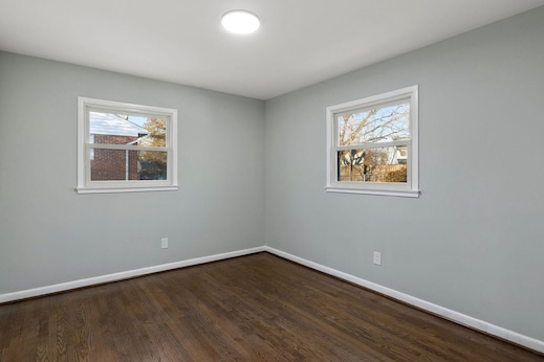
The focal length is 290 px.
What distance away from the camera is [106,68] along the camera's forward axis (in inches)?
130

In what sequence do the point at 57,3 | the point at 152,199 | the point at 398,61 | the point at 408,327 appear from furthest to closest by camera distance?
the point at 152,199 → the point at 398,61 → the point at 408,327 → the point at 57,3

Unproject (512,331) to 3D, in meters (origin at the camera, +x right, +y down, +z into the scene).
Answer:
(1.85, 1.16, 2.39)

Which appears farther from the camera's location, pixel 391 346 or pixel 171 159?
pixel 171 159

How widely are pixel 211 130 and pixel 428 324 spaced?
339 cm

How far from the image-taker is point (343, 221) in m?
3.66

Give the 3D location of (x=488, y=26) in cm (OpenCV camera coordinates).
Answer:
(176, -127, 245)

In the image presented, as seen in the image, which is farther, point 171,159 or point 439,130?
point 171,159

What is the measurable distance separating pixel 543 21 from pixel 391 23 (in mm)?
1029

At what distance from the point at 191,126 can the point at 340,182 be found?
2154mm

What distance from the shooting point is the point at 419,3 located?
2.13m

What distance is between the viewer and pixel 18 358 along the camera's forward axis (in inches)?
79.2

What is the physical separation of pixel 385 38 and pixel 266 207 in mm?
3020

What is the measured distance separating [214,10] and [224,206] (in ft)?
9.22

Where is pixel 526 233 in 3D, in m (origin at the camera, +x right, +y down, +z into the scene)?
(1.91, 0.40, 2.32)

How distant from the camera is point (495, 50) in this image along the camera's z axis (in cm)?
243

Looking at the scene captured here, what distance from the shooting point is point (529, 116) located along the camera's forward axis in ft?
7.45

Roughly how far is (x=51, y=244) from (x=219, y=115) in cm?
260

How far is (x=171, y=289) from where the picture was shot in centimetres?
327

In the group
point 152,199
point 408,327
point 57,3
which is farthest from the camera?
point 152,199

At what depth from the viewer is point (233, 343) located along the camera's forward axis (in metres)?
2.28

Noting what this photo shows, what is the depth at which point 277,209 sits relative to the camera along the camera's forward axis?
466 centimetres

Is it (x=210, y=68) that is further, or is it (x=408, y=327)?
(x=210, y=68)
